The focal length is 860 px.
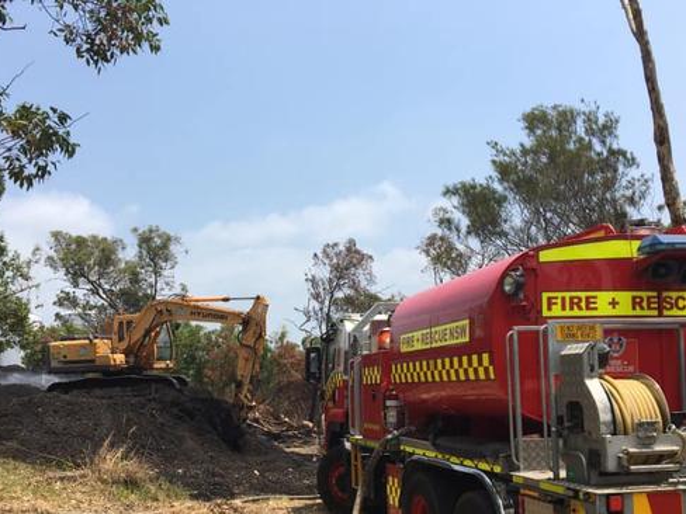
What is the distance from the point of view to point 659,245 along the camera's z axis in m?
6.83

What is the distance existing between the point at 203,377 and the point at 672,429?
3252cm

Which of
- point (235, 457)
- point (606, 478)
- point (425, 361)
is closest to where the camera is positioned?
point (606, 478)

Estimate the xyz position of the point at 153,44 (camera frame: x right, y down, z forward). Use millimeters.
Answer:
(-2239, -2522, 10145)

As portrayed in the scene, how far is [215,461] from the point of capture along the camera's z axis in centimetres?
1820

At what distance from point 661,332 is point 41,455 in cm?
1256

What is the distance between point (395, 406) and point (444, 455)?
5.48 feet

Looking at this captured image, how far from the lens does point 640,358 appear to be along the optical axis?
7.26 m

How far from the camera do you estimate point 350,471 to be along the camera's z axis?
12.5 metres

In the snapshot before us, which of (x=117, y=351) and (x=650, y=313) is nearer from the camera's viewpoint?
(x=650, y=313)

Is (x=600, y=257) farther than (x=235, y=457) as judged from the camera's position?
No

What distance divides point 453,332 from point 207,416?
48.6 feet

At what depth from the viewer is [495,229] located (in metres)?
29.3

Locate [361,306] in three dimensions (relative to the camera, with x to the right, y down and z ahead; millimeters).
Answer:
(787, 2085, 36083)

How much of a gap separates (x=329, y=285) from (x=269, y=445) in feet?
48.4

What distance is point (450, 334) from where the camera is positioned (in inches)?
309

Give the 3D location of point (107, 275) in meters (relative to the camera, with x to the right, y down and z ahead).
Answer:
(-13.88, 1.12, 50.41)

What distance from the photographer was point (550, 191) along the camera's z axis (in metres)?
27.2

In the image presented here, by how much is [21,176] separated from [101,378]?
16.0 metres

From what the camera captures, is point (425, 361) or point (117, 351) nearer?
point (425, 361)

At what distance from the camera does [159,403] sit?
69.0ft

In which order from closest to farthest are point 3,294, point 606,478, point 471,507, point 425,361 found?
point 606,478
point 471,507
point 425,361
point 3,294

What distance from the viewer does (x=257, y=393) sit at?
3540 cm
